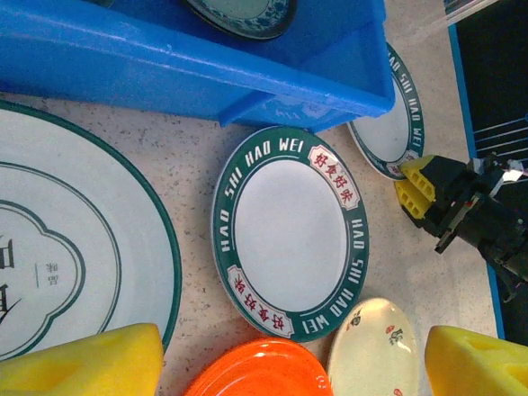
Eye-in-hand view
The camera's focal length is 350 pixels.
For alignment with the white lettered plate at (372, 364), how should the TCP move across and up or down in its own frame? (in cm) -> 8 cm right / 23 cm down
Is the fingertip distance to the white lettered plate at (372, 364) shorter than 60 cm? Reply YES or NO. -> YES
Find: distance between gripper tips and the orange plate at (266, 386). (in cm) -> 20 cm
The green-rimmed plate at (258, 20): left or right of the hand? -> Left
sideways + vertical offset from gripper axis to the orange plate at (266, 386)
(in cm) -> 2 cm left / 16 cm down
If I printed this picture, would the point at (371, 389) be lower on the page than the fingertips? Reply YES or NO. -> YES
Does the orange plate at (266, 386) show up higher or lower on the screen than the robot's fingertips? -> Lower
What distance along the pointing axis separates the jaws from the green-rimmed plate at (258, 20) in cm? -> 27 cm
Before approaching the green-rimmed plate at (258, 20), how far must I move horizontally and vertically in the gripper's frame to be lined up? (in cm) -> 3 cm left / 9 cm up
